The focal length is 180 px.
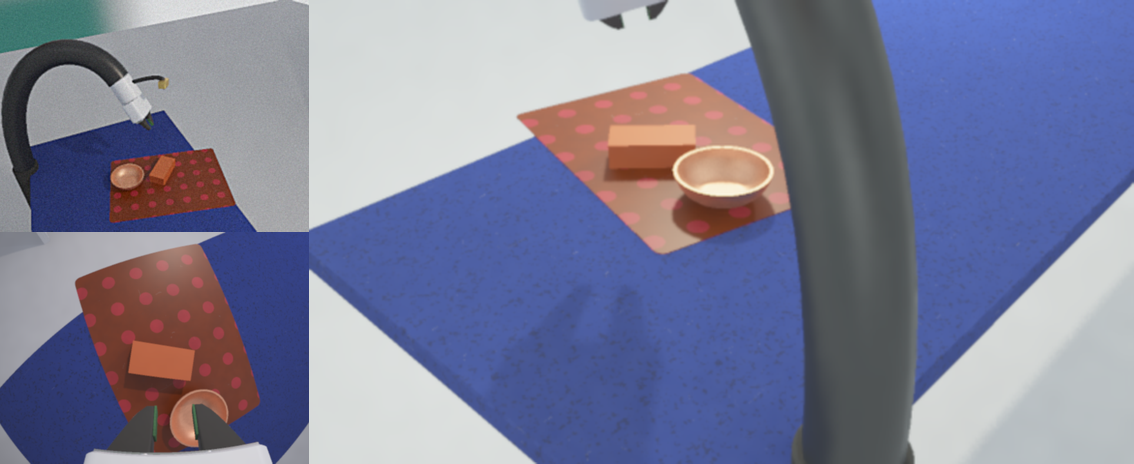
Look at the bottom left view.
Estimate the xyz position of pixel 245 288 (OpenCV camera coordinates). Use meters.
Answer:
(0.198, -0.134, 0.344)

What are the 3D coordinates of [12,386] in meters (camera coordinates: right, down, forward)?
(-0.291, 0.076, 0.277)

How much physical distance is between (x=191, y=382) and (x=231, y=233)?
1.209ft

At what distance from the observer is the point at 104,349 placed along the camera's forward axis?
11.93 inches

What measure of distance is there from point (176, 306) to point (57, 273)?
4.130ft

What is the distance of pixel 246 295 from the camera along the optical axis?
0.344 m

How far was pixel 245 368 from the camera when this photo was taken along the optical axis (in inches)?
13.17

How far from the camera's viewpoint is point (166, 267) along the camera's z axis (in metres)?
0.322

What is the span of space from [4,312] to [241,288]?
1631 mm

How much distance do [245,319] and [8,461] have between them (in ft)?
6.703

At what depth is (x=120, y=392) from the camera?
0.304m

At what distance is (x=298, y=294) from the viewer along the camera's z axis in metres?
0.369

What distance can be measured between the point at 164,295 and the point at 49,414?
0.316 m

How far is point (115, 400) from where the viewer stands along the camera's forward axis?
0.303 meters

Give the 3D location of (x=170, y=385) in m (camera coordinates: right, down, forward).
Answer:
(0.028, 0.068, 0.315)

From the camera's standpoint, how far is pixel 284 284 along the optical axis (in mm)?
363

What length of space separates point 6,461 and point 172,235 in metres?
2.530

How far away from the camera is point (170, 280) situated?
0.322 m
